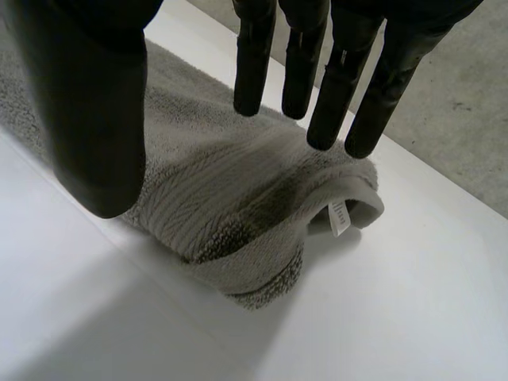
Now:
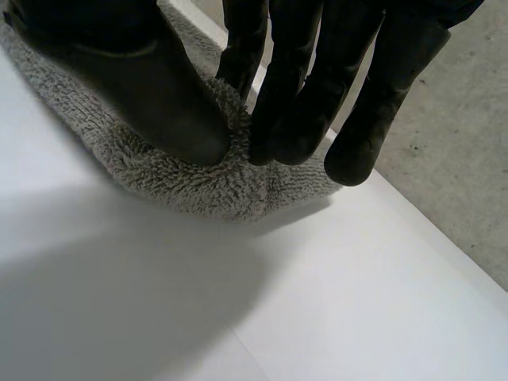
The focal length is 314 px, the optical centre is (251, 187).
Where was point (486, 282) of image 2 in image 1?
[424, 171]
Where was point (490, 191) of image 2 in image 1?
[421, 85]
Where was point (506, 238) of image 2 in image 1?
[440, 128]
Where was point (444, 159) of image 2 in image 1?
[376, 63]
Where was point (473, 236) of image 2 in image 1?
[412, 132]
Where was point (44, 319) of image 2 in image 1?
out of view
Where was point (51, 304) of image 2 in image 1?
out of view
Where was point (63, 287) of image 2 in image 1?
out of view
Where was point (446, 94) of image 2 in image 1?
out of view
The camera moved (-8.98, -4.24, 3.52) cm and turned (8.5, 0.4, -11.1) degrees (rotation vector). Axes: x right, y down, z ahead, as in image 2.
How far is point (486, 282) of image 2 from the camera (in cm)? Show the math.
Match in image 1: (424, 171)
Lens distortion: small
Corrected for the turn = (424, 171) rotated by (-8.5, -0.4, 11.1) degrees = (418, 251)
Disparity in x = 418 - 486 = -68 px
Pixels from centre = 418 - 251 = 167 px
Depth = (focal length * move right - pixels from centre * move ahead) / disparity = (314 * (-8.98) - 167 * 3.52) / (-68) = (-2819.72 - 587.84) / (-68) = -3407.56 / (-68) = 50.1 cm
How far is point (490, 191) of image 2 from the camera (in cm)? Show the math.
Match in image 1: (421, 85)
Lens distortion: small
Corrected for the turn = (421, 85) rotated by (-8.5, -0.4, 11.1) degrees = (425, 167)
Disparity in x = 425 - 490 = -65 px
Pixels from centre = 425 - 251 = 174 px
Depth = (focal length * move right - pixels from centre * move ahead) / disparity = (314 * (-8.98) - 174 * 3.52) / (-65) = (-2819.72 - 612.48) / (-65) = -3432.2 / (-65) = 52.8 cm
